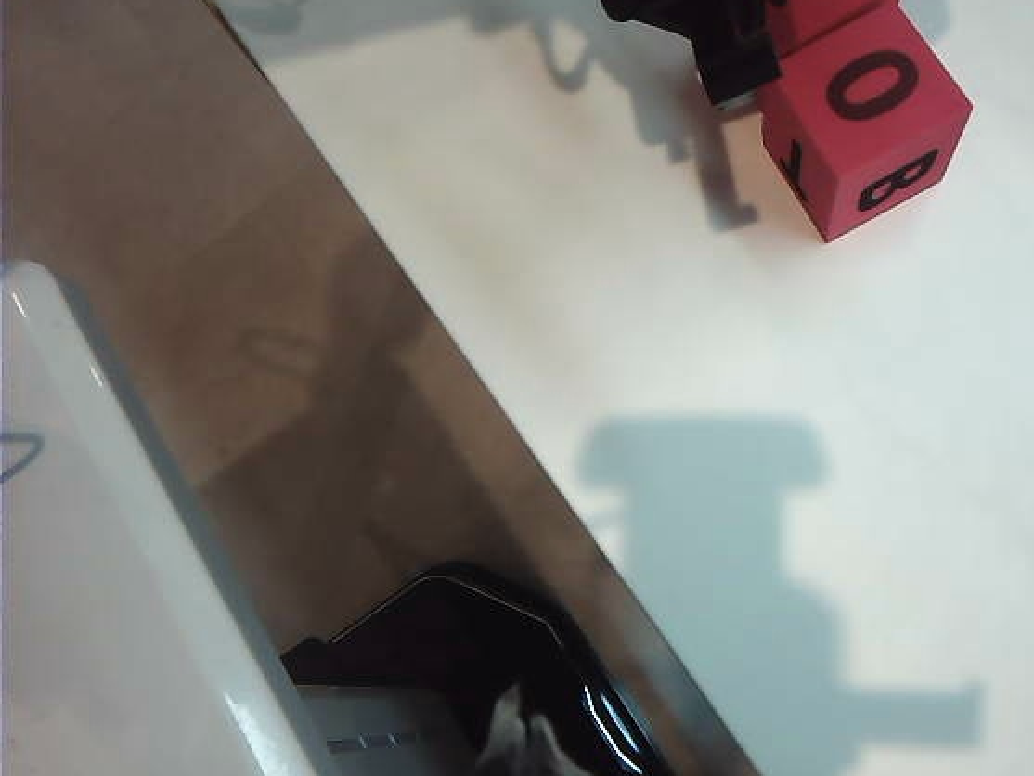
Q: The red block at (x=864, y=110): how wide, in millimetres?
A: Roughly 66 millimetres
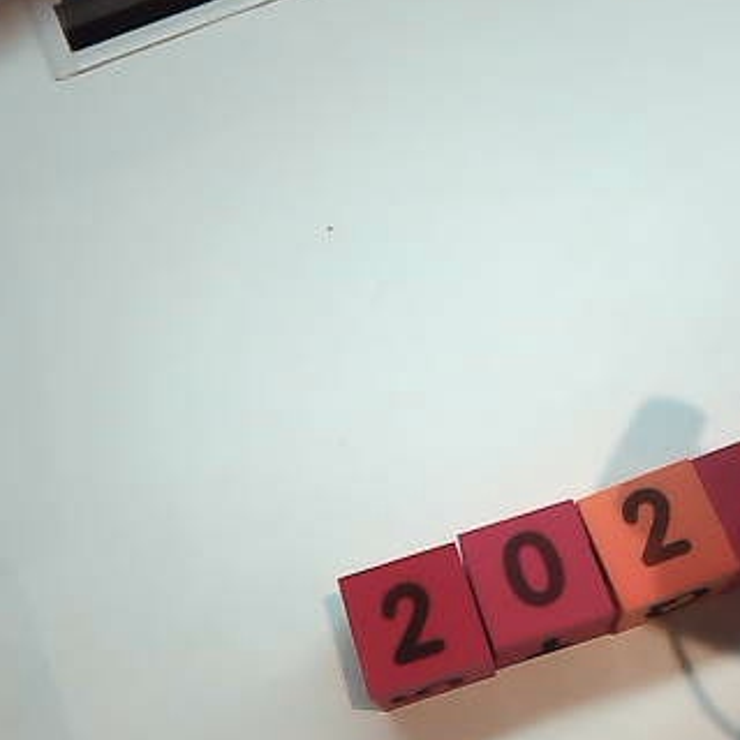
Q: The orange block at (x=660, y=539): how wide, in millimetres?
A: Roughly 50 millimetres
